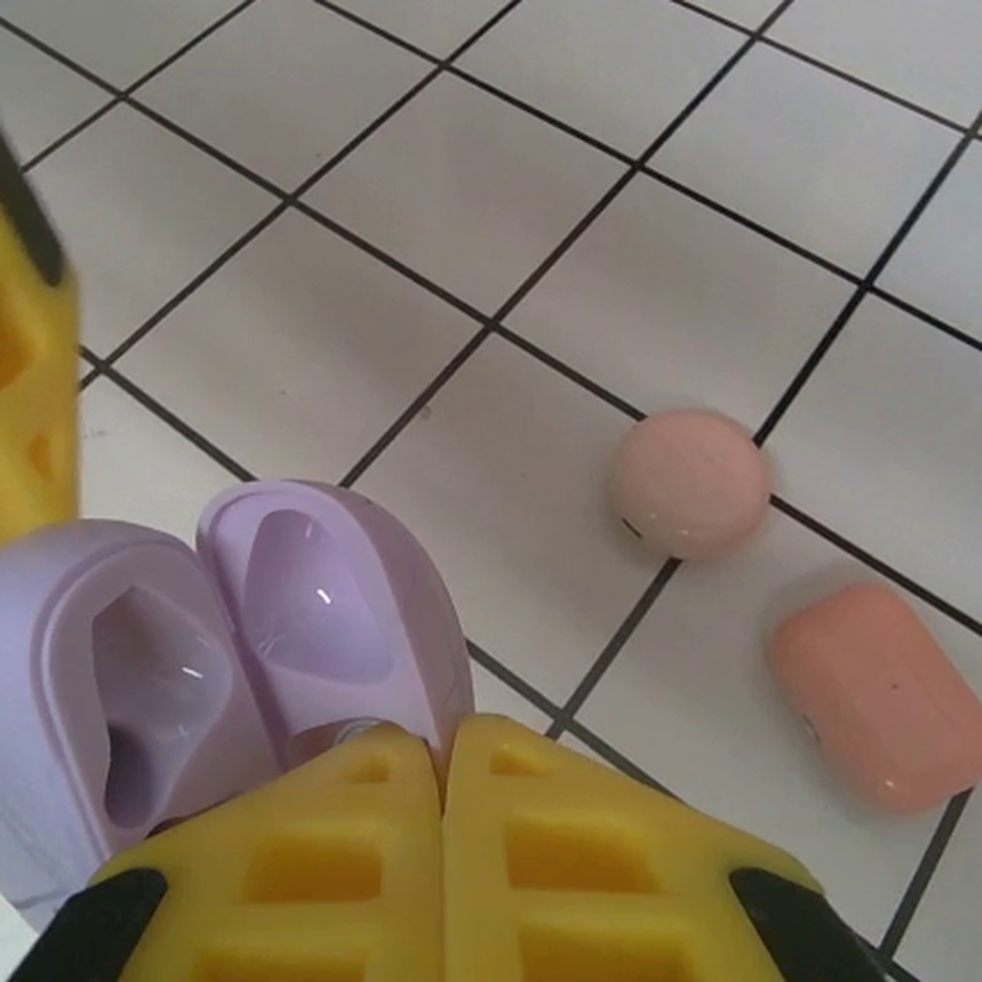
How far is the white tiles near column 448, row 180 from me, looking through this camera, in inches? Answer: 14.4 inches
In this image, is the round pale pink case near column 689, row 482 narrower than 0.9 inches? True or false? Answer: false
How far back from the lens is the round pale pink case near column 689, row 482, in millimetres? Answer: 278 millimetres
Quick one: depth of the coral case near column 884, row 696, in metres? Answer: 0.244 metres
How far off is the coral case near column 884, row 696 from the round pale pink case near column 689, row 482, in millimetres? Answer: 79 millimetres
